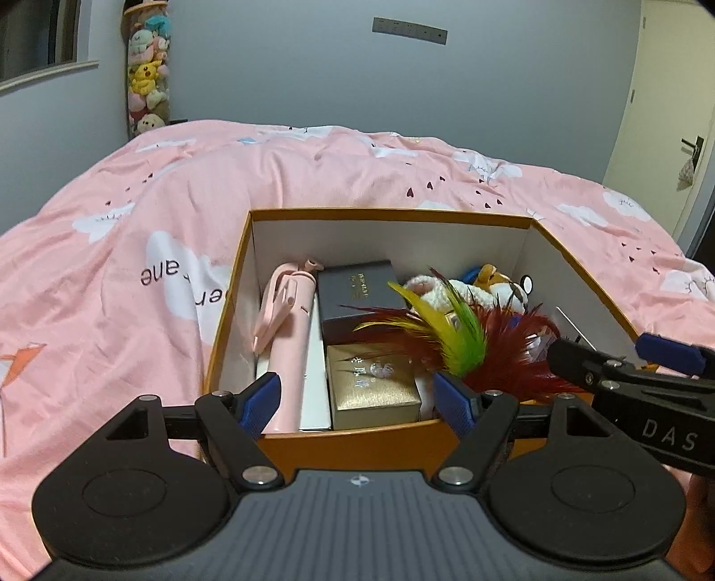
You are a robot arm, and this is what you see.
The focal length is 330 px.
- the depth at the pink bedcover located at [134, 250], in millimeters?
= 276
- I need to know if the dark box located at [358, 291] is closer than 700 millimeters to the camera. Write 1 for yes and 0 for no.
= 1
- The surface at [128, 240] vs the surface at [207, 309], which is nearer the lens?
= surface at [207, 309]
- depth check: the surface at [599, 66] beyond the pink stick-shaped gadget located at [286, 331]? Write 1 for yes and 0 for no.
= 1
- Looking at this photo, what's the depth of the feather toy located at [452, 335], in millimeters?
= 230
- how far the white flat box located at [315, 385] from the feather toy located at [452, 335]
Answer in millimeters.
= 104
